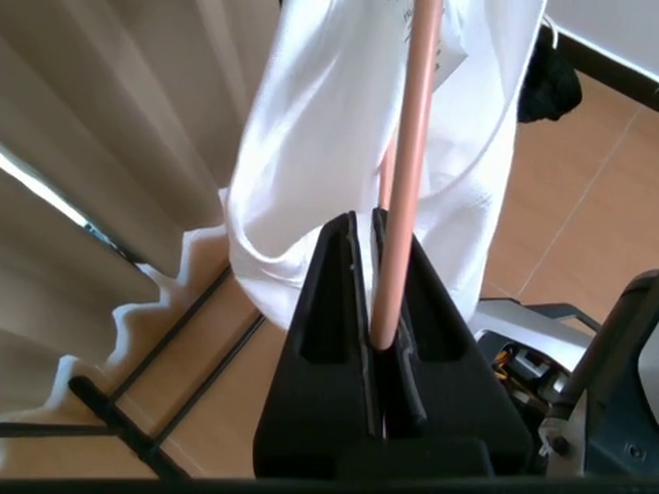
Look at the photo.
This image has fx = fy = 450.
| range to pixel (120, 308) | 122.5 cm. |
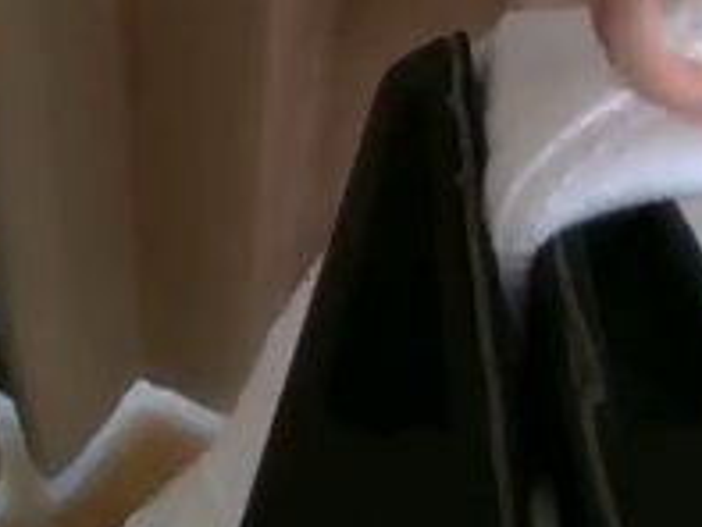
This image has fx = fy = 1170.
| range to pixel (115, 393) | 115.3 cm. |
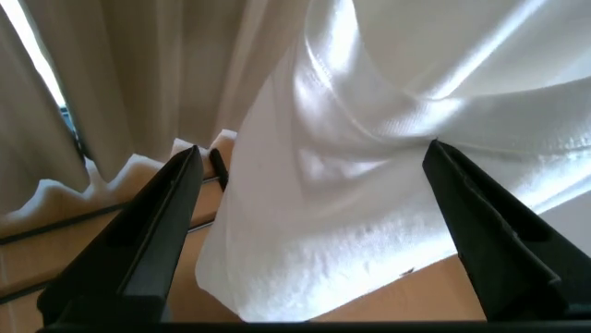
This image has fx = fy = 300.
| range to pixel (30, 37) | 53.7 cm. |
